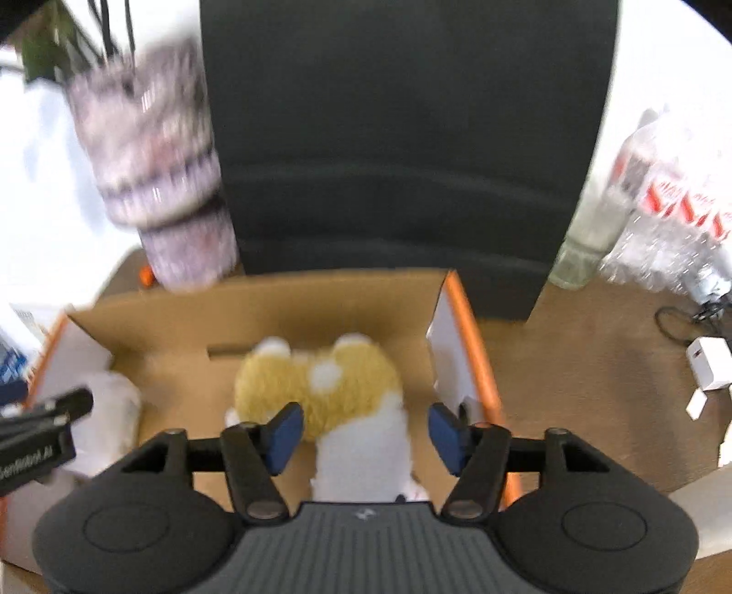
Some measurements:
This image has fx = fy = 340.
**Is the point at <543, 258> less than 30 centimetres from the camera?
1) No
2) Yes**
2

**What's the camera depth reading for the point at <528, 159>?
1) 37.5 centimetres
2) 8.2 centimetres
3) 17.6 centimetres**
3

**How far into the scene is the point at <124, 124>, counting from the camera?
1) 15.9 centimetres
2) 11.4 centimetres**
1

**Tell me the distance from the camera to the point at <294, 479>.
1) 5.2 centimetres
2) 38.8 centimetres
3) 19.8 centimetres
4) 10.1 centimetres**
3

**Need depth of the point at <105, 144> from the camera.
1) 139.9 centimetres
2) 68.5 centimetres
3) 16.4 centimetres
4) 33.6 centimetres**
3

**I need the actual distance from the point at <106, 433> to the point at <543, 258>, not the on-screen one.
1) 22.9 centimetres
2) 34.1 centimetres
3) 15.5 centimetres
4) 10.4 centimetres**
2

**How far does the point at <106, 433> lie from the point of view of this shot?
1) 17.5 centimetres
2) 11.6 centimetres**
1

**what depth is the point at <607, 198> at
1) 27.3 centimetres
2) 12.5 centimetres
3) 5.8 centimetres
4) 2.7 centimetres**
1

